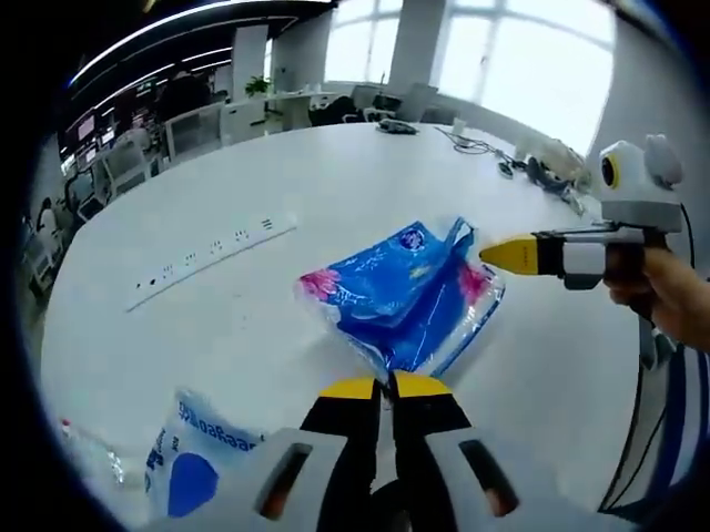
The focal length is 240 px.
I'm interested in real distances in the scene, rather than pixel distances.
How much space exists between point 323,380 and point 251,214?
0.922ft

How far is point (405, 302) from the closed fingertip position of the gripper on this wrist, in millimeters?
40

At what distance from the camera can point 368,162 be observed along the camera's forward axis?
512 millimetres

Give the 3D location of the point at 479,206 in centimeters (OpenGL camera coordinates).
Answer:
(20.6, 13.4, -43.1)

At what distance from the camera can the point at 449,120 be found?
1.896m

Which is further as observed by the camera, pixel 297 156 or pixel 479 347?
pixel 297 156

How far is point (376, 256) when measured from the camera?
0.153m

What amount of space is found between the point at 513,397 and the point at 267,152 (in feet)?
2.365

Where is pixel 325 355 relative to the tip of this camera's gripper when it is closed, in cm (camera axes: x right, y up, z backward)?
(-4.4, -2.3, -7.2)

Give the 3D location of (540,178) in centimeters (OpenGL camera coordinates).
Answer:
(59.6, 34.4, -65.7)

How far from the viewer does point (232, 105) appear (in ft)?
5.658

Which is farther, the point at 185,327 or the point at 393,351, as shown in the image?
the point at 185,327

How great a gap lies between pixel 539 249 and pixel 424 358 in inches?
4.17

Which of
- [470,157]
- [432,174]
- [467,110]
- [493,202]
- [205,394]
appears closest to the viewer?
[205,394]

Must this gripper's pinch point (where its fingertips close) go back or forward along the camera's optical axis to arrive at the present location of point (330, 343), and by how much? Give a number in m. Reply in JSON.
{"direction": "forward", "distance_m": 0.081}

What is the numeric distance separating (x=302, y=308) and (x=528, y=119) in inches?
88.10

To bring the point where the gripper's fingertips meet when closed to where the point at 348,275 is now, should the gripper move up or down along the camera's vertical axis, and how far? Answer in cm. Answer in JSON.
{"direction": "up", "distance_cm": 4.9}

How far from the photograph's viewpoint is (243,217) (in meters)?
0.318

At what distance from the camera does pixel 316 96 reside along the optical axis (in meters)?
2.270

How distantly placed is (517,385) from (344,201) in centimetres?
35.8

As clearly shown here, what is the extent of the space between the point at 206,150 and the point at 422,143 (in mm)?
1508

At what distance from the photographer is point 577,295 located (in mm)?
289

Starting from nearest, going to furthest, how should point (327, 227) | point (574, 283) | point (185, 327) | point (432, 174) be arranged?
point (574, 283), point (185, 327), point (327, 227), point (432, 174)

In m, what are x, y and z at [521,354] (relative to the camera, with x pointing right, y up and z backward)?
(0.159, -0.090, -0.213)

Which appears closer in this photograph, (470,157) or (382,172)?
(382,172)

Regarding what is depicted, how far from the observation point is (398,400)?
8.3 centimetres

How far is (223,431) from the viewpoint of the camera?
112 millimetres
